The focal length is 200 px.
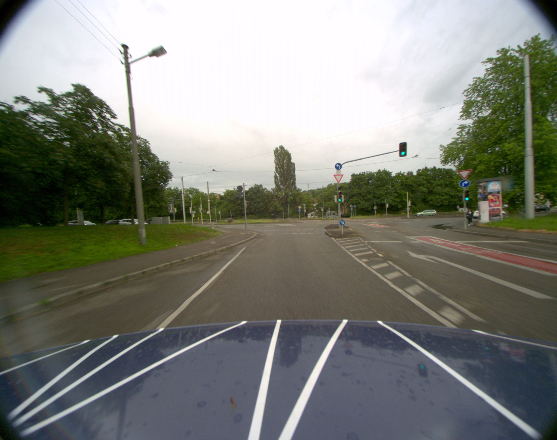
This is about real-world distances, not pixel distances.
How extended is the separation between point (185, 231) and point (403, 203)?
2279 inches

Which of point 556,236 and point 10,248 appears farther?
point 556,236

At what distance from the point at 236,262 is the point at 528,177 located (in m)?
24.2

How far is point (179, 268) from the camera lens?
22.7 feet

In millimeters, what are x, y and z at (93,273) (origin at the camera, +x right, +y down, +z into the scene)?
(-5867, 1603, 6165)

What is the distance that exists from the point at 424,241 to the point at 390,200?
45.9m

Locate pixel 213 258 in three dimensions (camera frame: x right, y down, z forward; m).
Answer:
(-2.82, 1.56, 8.39)

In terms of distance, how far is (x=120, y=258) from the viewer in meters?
8.11

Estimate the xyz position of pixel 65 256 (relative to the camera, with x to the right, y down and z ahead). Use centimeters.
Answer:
(-786, 127, 718)

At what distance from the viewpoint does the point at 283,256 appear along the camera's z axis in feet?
27.3

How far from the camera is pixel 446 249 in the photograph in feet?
28.8

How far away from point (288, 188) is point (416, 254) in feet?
196

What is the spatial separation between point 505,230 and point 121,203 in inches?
1293

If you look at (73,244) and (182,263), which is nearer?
(182,263)

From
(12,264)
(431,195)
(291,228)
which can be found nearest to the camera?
(12,264)

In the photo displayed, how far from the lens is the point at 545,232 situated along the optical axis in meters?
10.9

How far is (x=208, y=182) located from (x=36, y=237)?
55.9m

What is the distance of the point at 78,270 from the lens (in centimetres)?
643

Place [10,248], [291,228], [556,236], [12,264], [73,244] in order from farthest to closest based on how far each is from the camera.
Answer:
[291,228], [556,236], [73,244], [10,248], [12,264]

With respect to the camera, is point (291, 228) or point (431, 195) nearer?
point (291, 228)

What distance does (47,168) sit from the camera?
8927mm

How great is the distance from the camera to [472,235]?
13270 mm

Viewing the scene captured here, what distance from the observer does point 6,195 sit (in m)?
9.64
